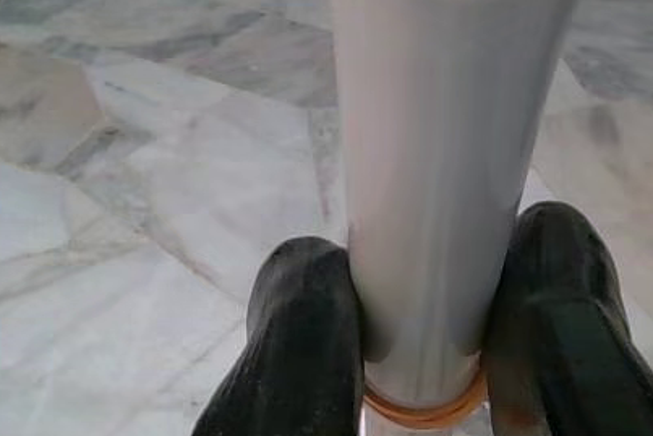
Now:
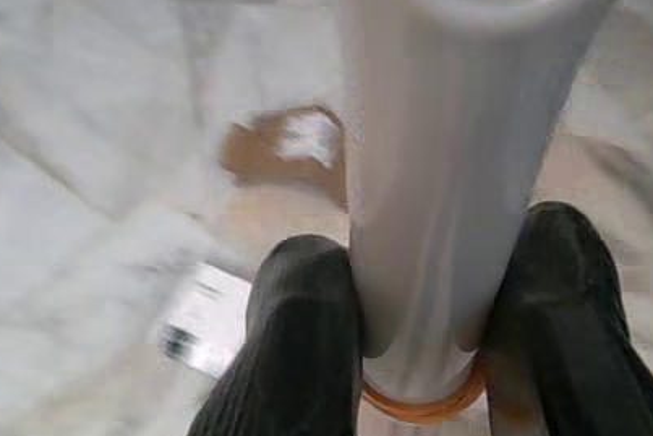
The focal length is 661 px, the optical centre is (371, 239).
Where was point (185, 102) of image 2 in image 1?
[313, 197]
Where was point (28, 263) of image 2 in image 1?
[172, 351]
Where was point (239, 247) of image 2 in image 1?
hidden
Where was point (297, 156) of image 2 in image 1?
hidden
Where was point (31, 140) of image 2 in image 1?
[177, 240]
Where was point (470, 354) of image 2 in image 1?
on the gripper
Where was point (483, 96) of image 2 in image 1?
moved
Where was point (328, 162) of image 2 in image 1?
hidden
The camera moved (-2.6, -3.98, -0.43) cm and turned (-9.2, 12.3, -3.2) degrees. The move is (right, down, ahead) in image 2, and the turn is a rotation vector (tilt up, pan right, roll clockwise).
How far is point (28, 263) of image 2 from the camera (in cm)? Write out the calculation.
Match in image 1: (172, 351)
Lens distortion: small
Corrected for the turn = (172, 351) rotated by (9.2, -12.3, 3.2) degrees = (4, 233)
Shift in y = 233 - 263 = -30 px
Pixels from centre = 233 - 239 = -6 px
Depth = (focal length * move down - pixels from centre * move ahead) / shift = (661 * (-3.98) - (-6) * (-0.43)) / (-30) = (-2630.78 - 2.58) / (-30) = -2633.36 / (-30) = 87.8 cm
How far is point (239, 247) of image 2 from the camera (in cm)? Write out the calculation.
Match in image 1: hidden, so can't triangulate
Depth by eye: about 94.5 cm
